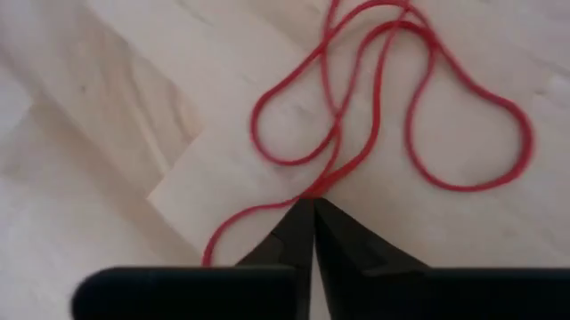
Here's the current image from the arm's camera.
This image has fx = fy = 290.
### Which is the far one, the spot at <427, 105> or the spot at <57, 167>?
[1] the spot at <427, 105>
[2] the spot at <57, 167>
[2] the spot at <57, 167>

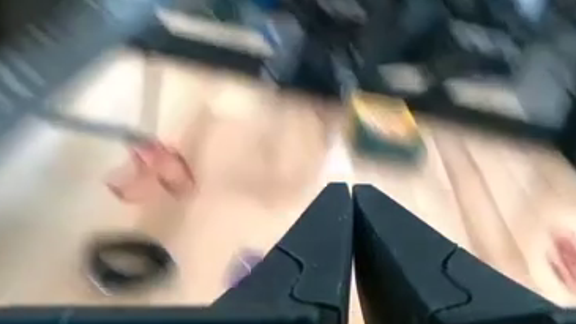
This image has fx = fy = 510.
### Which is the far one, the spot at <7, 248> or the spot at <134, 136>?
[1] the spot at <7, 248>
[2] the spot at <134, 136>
[2] the spot at <134, 136>

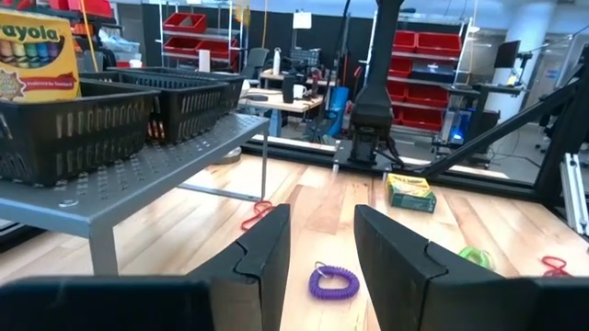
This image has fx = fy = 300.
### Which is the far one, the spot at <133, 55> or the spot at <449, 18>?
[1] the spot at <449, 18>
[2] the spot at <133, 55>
[1] the spot at <449, 18>

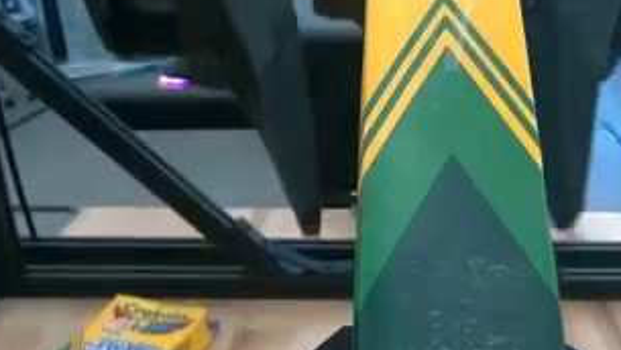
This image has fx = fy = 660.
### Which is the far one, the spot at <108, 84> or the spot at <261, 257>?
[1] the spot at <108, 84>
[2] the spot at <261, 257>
[1] the spot at <108, 84>

